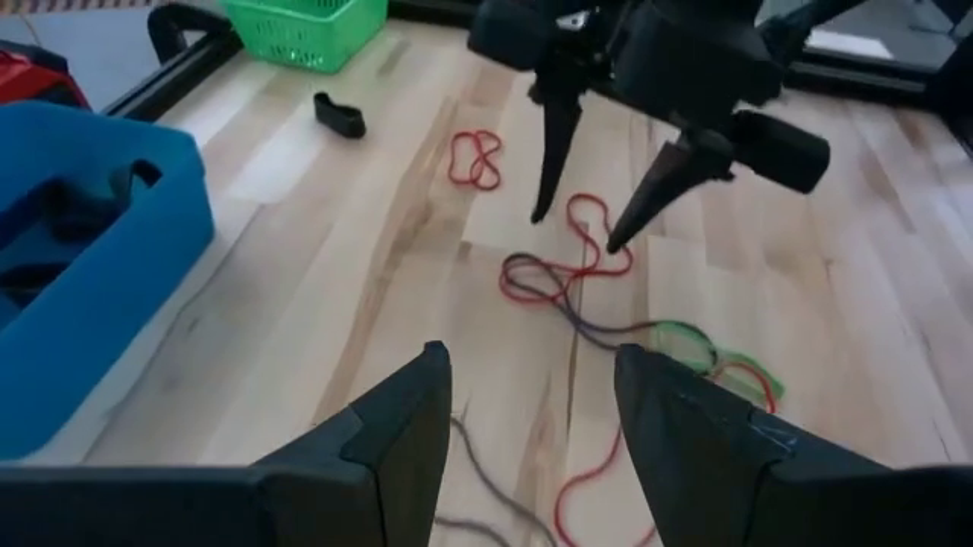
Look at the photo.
how far forward along the gripper's axis is the green basket at 298,32 relative to the finger tips
(Unit: centimeters) Roughly is fine. Digits only. 38
how far to strafe and how far to raise or lower to aim at the green basket at 298,32
(Unit: centimeters) Roughly is fine. Digits only. Use signs: + is right and up. -18, 11
The smooth blue basket at 66,336 sits on which side of the fingers, left or right? left
